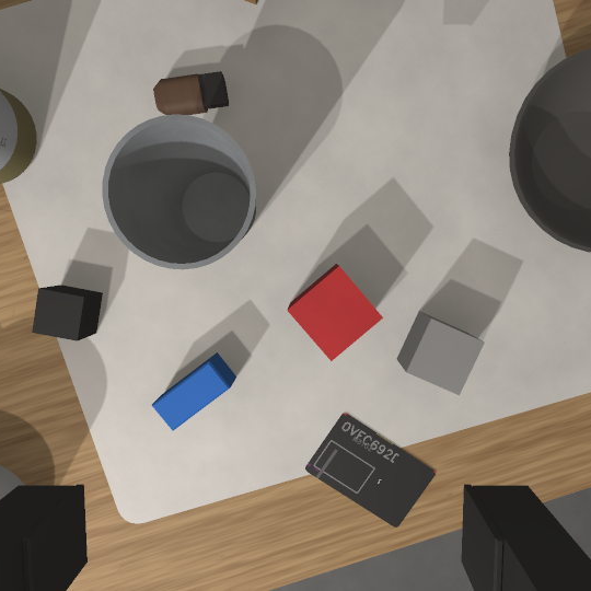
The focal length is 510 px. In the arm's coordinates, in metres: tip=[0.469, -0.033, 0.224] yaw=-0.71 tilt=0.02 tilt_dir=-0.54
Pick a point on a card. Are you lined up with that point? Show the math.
Card: at (370, 470)
Going straight down, the gripper lands at: (302, 326)
Error right in the picture ≈ 0.052 m
Error up in the picture ≈ -0.110 m
Picture right, in the arm's axes = (cos(yaw), sin(yaw)) = (cos(-0.71), sin(-0.71)) = (0.758, -0.652)
Picture up, in the arm's axes = (-sin(yaw), cos(yaw)) = (0.652, 0.758)
Move = error right · picture right + error up · picture up = 0.052 · (0.758, -0.652) + (-0.110) · (0.652, 0.758) = (-0.032, -0.117) m
New position = tip + move = (0.469, -0.033) + (-0.032, -0.117) = (0.437, -0.150) m
Distance to move = √((-0.032)² + (-0.117)²) = 0.121 m
Lined up (within 0.02 m)? 0.121 ≥ 0.02, so no
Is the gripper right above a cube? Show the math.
Cube: at (439, 352)
Going straight down, the gripper lands at: (302, 326)
Error right in the picture ≈ 0.091 m
Error up in the picture ≈ -0.011 m
Picture right, in the arm's axes = (cos(yaw), sin(yaw)) = (cos(-0.71), sin(-0.71)) = (0.758, -0.652)
Picture up, in the arm's axes = (-sin(yaw), cos(yaw)) = (0.652, 0.758)
Move = error right · picture right + error up · picture up = 0.091 · (0.758, -0.652) + (-0.011) · (0.652, 0.758) = (0.062, -0.068) m
New position = tip + move = (0.469, -0.033) + (0.062, -0.068) = (0.531, -0.101) m
Distance to move = √(0.062² + (-0.068)²) = 0.092 m
Lined up (within 0.02 m)? 0.092 ≥ 0.02, so no
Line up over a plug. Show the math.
Plug: at (190, 93)
Going straight down, the gripper lands at: (302, 326)
Error right in the picture ≈ -0.074 m
Error up in the picture ≈ 0.159 m
Picture right, in the arm's axes = (cos(yaw), sin(yaw)) = (cos(-0.71), sin(-0.71)) = (0.758, -0.652)
Picture up, in the arm's axes = (-sin(yaw), cos(yaw)) = (0.652, 0.758)
Move = error right · picture right + error up · picture up = -0.074 · (0.758, -0.652) + 0.159 · (0.652, 0.758) = (0.048, 0.169) m
New position = tip + move = (0.469, -0.033) + (0.048, 0.169) = (0.517, 0.136) m
Distance to move = √(0.048² + 0.169²) = 0.176 m
Already lined up (within 0.02 m)? 0.176 ≥ 0.02, so no
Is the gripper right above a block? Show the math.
Block: at (334, 312)
Going straight down, the gripper lands at: (302, 326)
Error right in the picture ≈ 0.022 m
Error up in the picture ≈ 0.016 m
Picture right, in the arm's axes = (cos(yaw), sin(yaw)) = (cos(-0.71), sin(-0.71)) = (0.758, -0.652)
Picture up, in the arm's axes = (-sin(yaw), cos(yaw)) = (0.652, 0.758)
Move = error right · picture right + error up · picture up = 0.022 · (0.758, -0.652) + 0.016 · (0.652, 0.758) = (0.027, -0.002) m
New position = tip + move = (0.469, -0.033) + (0.027, -0.002) = (0.496, -0.035) m
Distance to move = √(0.027² + (-0.002)²) = 0.027 m
Lined up (within 0.02 m)? 0.027 ≥ 0.02, so no
